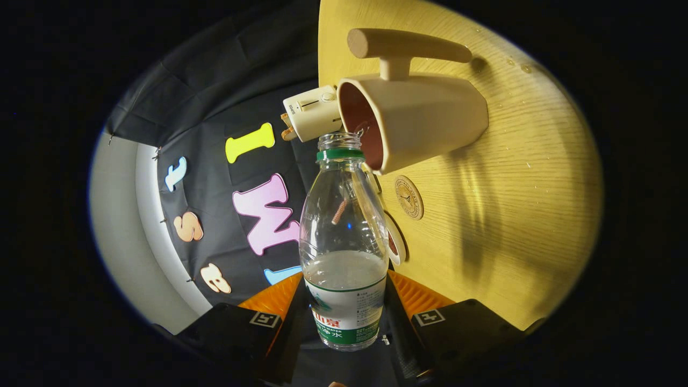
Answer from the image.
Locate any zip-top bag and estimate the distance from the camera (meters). Not in this picture.
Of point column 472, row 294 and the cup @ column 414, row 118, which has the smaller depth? The cup @ column 414, row 118.
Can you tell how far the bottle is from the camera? Roughly 0.098 m.
